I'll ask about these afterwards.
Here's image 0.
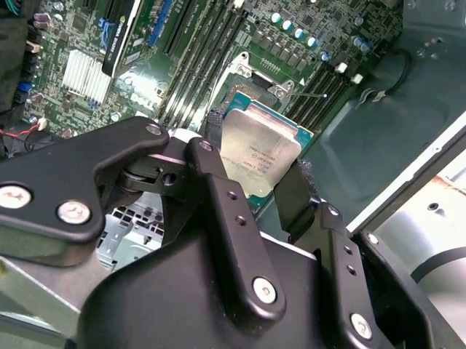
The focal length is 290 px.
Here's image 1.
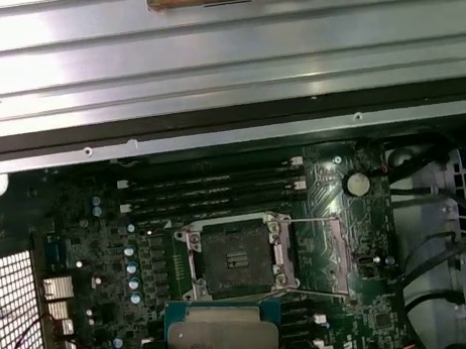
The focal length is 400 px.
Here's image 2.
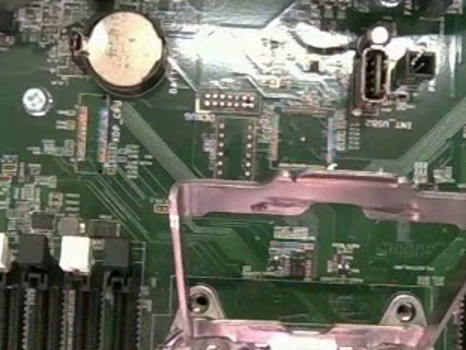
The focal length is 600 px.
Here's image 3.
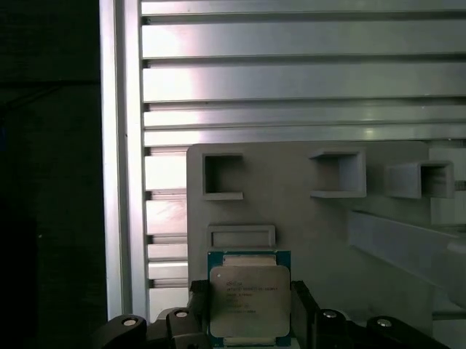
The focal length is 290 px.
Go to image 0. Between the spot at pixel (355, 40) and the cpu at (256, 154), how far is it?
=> About 20.1 cm.
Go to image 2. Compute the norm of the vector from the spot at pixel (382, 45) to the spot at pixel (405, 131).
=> About 2.4 cm.
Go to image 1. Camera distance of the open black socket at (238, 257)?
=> About 34.6 cm.
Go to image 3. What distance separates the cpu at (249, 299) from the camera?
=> About 14.9 cm.
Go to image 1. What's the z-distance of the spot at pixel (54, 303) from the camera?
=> About 30.3 cm.
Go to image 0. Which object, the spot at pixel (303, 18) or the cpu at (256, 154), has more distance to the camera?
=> The spot at pixel (303, 18).
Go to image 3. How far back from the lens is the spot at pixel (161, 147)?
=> About 26.3 cm.
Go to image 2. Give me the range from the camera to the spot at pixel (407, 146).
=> About 16.3 cm.
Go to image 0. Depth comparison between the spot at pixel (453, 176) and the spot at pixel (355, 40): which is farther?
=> The spot at pixel (453, 176).
